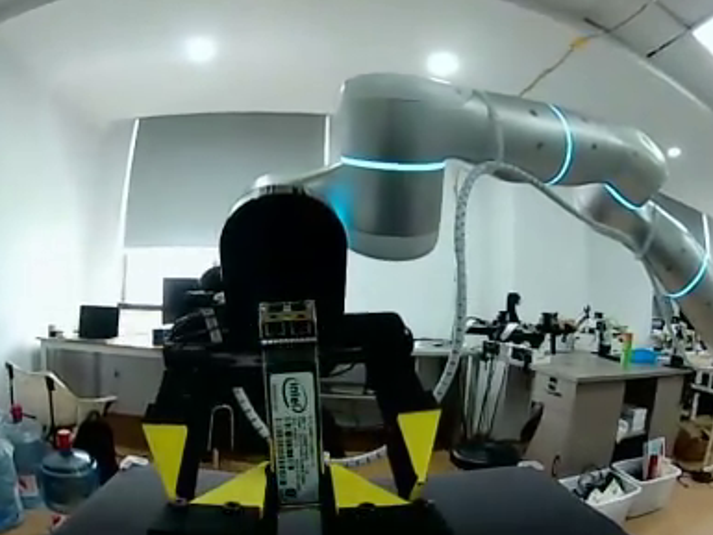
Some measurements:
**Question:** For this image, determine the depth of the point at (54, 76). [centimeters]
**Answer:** Looks like 185.7 cm.

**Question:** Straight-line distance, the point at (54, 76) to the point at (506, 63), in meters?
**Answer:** approx 2.966 m

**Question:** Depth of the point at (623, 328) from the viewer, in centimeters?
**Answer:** About 247.0 cm from the camera.

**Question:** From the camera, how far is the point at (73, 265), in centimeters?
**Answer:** It's 248.6 cm away.

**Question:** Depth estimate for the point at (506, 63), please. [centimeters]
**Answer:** Maybe 209.6 cm.

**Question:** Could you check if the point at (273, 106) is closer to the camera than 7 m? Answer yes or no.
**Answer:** Yes.

